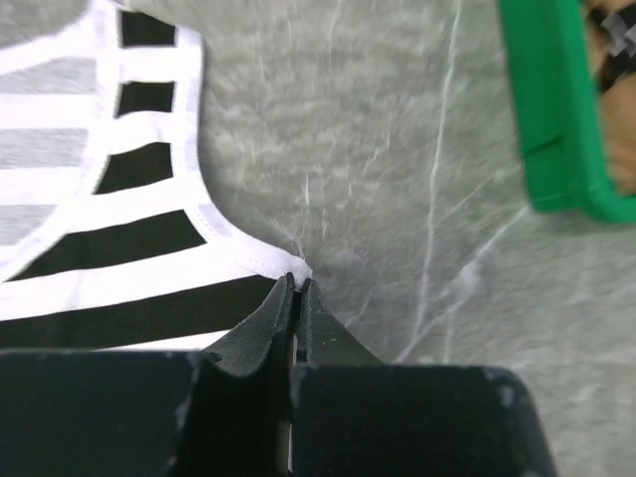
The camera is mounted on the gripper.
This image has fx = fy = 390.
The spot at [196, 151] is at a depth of 20 cm.
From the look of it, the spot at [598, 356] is 24 cm from the camera.
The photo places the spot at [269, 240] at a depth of 21 cm.
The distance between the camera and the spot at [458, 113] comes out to 24 cm.
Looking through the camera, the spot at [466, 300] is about 23 cm away.
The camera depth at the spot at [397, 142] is 23 cm.
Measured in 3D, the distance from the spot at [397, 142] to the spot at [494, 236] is 8 cm.
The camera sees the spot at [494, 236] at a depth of 23 cm.
